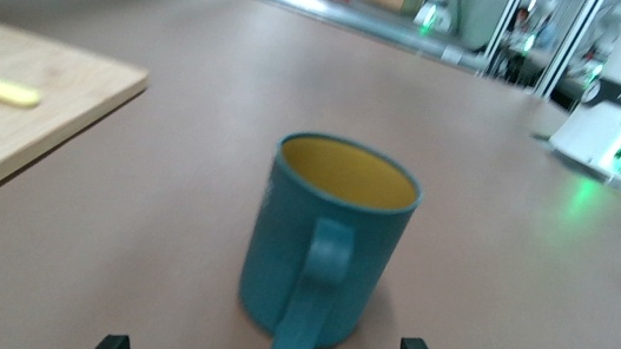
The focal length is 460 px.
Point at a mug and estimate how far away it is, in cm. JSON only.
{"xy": [337, 206], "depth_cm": 20.3}
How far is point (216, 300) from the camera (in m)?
0.262
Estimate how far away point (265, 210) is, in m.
0.237
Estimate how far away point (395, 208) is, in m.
0.251
